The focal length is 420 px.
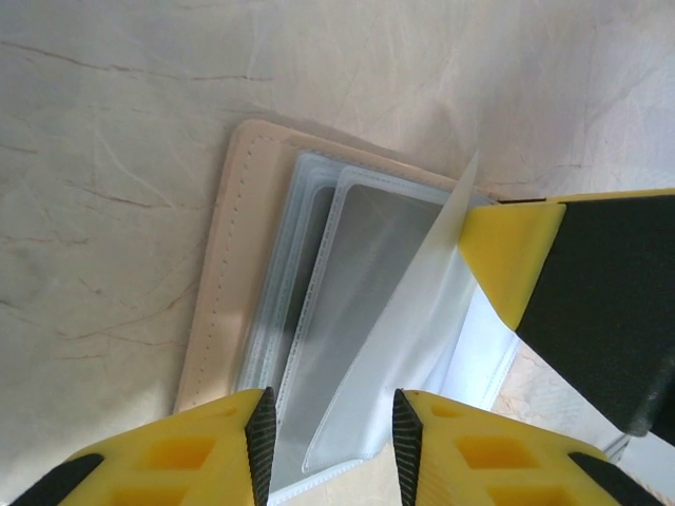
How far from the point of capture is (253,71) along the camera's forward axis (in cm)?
8.3

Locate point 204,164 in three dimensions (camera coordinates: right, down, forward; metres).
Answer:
(-0.026, -0.018, 0.083)

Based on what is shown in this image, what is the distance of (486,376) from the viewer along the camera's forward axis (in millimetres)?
200

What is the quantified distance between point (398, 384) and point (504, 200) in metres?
0.080

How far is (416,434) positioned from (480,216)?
0.243 feet

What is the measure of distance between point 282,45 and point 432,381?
0.130 m

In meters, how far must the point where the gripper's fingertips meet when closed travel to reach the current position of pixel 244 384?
0.027

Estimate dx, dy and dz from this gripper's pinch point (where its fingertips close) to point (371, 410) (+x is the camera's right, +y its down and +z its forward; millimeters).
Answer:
(13, 19, 49)

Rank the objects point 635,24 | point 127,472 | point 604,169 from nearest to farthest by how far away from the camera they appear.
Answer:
1. point 127,472
2. point 635,24
3. point 604,169

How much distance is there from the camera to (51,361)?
0.079 metres

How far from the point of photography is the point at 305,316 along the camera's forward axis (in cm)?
10.9

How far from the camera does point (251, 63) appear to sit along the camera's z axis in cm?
8.2

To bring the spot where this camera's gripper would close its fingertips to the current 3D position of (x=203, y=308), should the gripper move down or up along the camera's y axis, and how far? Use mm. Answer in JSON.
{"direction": "up", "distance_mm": 23}

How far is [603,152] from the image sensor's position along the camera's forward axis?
7.79 inches

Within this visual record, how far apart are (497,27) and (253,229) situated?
0.311 ft

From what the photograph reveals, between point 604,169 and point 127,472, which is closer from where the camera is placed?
point 127,472

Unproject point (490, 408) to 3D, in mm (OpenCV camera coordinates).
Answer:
(87, 84, 225)

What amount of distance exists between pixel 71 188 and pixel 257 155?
0.118ft

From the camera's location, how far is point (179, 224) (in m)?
0.085

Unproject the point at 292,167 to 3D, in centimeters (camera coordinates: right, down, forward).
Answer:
(-0.9, -2.0, 9.5)

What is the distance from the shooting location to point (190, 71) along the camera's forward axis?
7.6 cm

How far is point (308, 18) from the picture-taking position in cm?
8.6

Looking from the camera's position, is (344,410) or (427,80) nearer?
(427,80)

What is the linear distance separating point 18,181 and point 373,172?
0.075m

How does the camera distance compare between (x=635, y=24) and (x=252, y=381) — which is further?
(x=635, y=24)

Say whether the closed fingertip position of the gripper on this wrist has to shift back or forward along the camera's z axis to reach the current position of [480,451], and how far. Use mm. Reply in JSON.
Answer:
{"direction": "back", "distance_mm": 23}

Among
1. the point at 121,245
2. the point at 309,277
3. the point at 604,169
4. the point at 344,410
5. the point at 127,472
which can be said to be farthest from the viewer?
the point at 604,169
